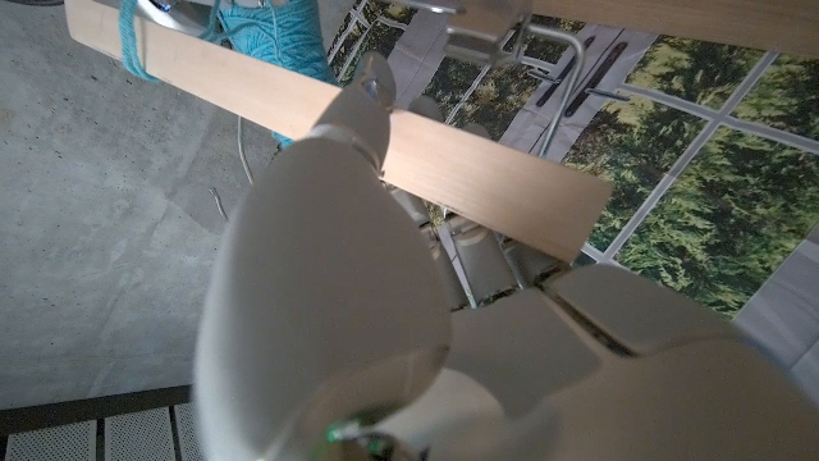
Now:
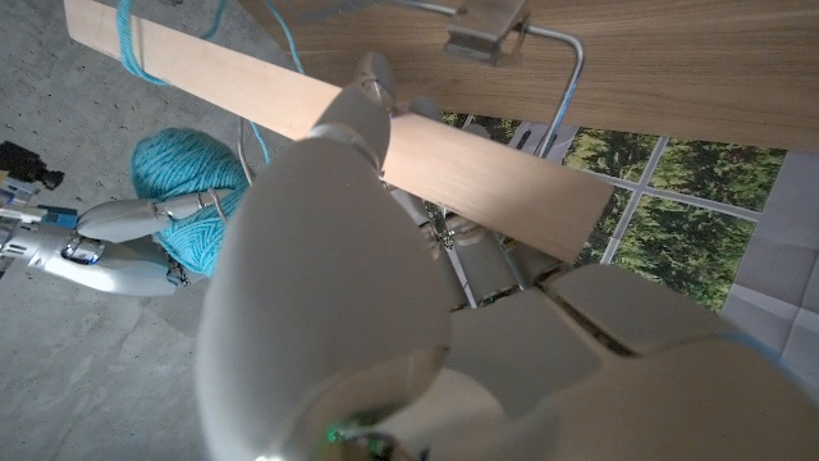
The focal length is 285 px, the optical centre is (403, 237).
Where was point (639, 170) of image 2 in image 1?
[724, 95]
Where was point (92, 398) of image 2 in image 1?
[132, 276]
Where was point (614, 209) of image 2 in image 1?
[679, 141]
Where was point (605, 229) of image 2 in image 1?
[661, 164]
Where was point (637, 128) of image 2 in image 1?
[740, 38]
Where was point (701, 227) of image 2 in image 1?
[786, 171]
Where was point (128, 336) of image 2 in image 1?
[157, 225]
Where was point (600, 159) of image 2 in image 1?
[677, 78]
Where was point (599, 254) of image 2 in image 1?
[646, 191]
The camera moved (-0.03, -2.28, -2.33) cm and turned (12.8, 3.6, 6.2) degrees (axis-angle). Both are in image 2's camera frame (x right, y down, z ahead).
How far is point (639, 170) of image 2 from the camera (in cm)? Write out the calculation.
Match in image 1: (724, 95)
Lens distortion: small, but non-square pixels can throw off triangulation
Estimated depth ≈ 41.7 cm
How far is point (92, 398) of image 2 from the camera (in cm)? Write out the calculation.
Match in image 1: (132, 276)
Lens distortion: small, but non-square pixels can throw off triangulation
Estimated depth ≈ 80.1 cm
